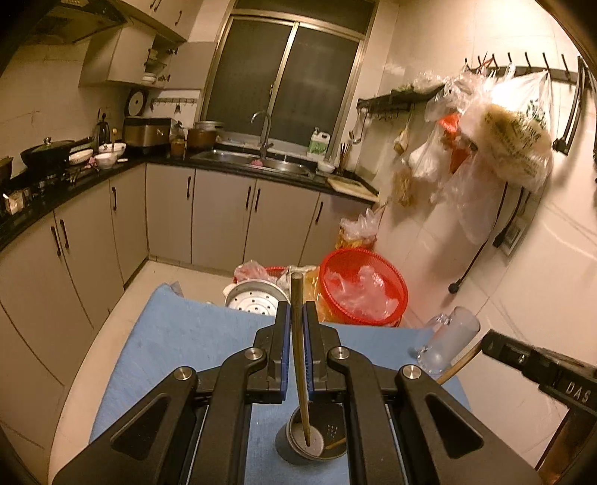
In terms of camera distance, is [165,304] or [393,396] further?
[165,304]

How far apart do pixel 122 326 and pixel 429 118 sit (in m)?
1.76

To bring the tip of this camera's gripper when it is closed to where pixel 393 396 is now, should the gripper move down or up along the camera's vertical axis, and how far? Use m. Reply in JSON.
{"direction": "down", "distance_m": 0.019}

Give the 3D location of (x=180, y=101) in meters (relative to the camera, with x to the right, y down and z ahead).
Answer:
(-0.925, -1.167, 1.364)

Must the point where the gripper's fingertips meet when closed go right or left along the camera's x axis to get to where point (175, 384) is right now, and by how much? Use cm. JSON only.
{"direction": "left", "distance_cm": 4.0}

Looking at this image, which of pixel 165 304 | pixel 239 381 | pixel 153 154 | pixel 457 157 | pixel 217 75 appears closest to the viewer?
pixel 239 381

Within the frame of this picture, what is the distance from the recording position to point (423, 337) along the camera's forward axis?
0.50 meters

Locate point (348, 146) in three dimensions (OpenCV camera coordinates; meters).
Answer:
(0.394, -0.785, 1.608)

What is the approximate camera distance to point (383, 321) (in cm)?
65.4

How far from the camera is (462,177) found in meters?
0.47

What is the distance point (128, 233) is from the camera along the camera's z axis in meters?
1.11

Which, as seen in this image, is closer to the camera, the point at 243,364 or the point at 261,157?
the point at 243,364

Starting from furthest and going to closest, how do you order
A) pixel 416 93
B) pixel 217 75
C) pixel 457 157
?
pixel 217 75
pixel 416 93
pixel 457 157

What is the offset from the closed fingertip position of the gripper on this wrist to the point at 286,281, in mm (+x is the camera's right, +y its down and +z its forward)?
(-38, 85, 693)

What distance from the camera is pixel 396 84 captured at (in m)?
1.14

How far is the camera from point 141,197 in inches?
46.35

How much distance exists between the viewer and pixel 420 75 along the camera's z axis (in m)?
0.61

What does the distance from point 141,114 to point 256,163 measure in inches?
46.23

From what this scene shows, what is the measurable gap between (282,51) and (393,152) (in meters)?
1.22

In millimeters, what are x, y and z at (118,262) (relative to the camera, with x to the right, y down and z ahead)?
(-1046, 83, 1048)

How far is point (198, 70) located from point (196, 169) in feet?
3.09

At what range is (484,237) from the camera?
0.49m

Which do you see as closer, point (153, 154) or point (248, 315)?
point (248, 315)

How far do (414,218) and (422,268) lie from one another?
232 millimetres

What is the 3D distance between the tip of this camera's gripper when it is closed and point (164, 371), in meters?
0.30

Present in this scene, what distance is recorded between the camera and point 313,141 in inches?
64.46

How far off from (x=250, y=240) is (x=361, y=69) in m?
1.56
